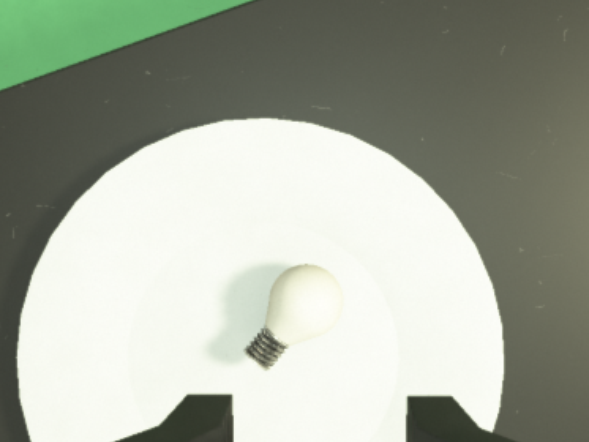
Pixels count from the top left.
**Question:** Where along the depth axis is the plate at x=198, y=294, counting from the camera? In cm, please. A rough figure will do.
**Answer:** about 37 cm

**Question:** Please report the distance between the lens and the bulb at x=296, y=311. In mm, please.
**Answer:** about 337 mm

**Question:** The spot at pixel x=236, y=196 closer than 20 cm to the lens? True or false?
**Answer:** false

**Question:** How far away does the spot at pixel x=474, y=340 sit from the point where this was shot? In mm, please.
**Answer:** about 361 mm

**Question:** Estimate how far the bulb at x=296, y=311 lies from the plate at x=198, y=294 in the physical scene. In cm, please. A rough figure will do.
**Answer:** about 6 cm

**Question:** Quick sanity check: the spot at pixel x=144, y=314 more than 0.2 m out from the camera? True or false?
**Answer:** true

